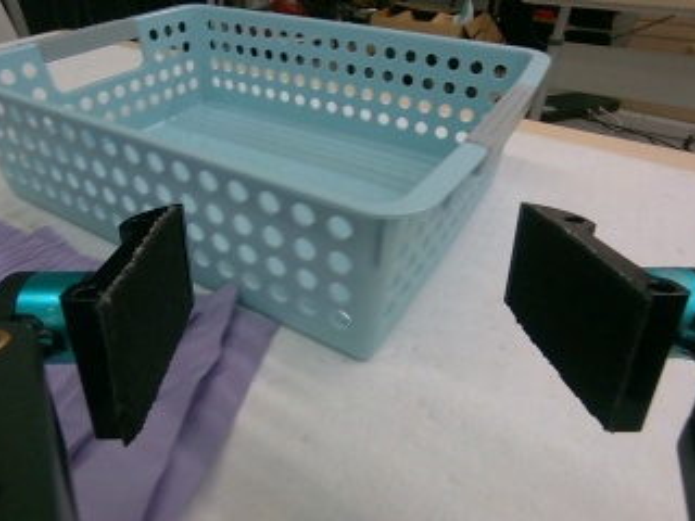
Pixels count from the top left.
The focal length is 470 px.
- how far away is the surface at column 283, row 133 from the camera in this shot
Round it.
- Approx. 38 centimeters.
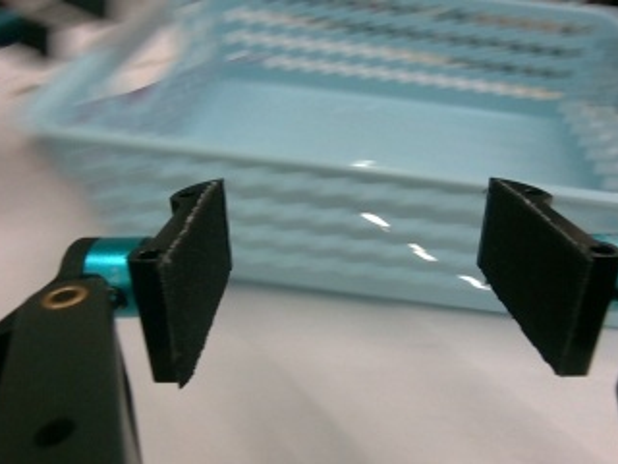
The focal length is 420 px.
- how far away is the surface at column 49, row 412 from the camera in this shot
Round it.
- Approx. 5 centimeters.
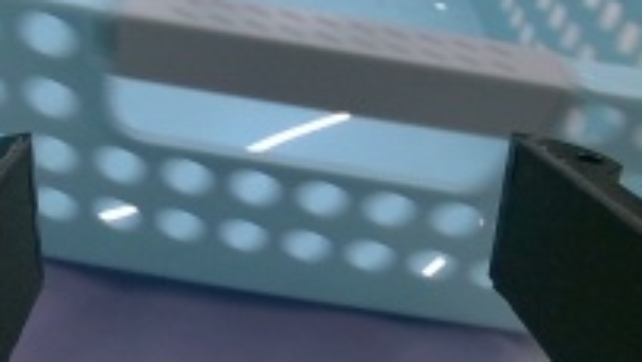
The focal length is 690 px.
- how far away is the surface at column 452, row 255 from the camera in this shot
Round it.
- Approx. 19 centimeters.
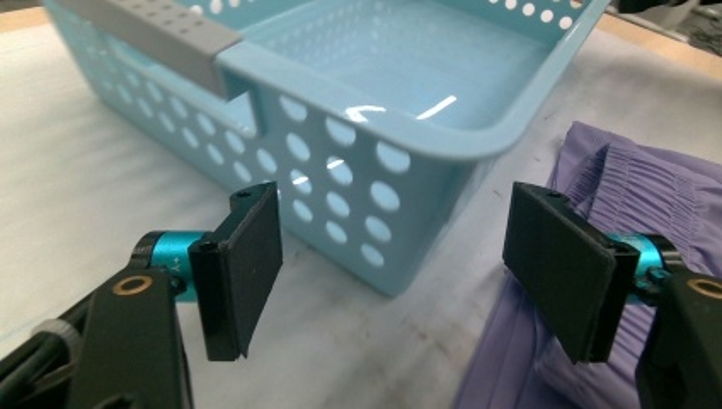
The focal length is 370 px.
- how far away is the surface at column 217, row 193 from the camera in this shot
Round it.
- Approx. 16 centimeters.
